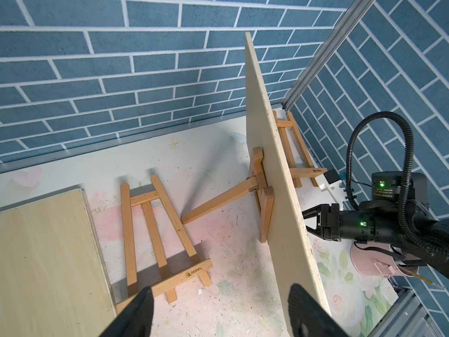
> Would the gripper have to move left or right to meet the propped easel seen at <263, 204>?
The propped easel seen at <263, 204>? right.
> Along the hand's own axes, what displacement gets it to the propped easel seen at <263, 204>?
The gripper should go 7.1 centimeters right, 8.9 centimeters down and 20.4 centimeters forward.
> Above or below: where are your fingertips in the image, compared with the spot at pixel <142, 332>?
The fingertips appear above the spot at pixel <142, 332> in the image.
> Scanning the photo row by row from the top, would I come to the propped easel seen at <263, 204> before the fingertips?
Yes.
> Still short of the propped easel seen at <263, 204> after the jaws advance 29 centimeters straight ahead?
no
